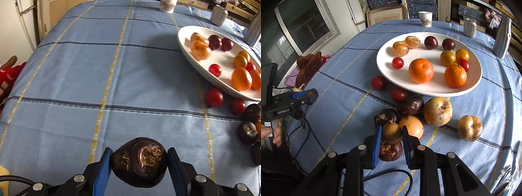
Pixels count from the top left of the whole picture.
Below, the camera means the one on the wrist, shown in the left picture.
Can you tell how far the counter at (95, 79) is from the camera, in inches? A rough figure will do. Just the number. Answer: 9
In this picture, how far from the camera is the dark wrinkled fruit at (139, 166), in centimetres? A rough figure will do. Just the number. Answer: 10
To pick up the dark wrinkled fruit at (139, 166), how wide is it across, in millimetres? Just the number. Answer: 44
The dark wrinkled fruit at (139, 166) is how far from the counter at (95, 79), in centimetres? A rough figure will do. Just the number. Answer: 18
